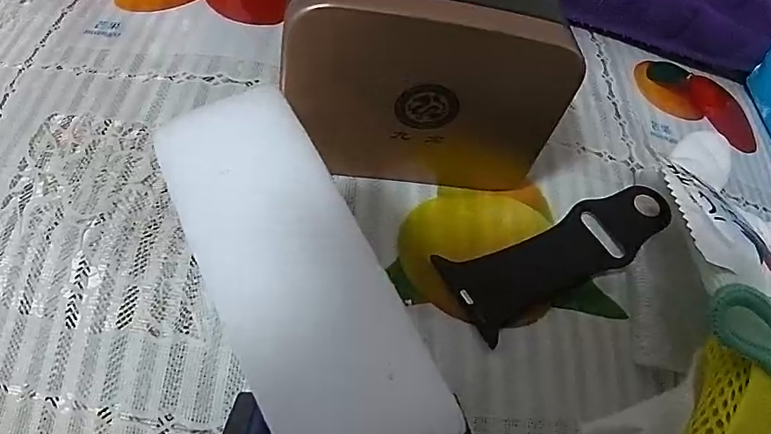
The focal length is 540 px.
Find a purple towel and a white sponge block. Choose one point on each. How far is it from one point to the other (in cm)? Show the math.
Purple towel: at (684, 16), depth: about 21.4 cm
White sponge block: at (347, 385), depth: about 8.8 cm
Difference in the image plane: about 22.8 cm
Depth difference = 21.4 - 8.8 = 12.6 cm
Total distance = sqrt(difference in the image plane^2 + depth difference^2) = sqrt(22.8^2 + 12.6^2) = 26.0 cm
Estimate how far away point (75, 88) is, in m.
0.174
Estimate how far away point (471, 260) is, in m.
0.160
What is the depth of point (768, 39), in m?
0.217
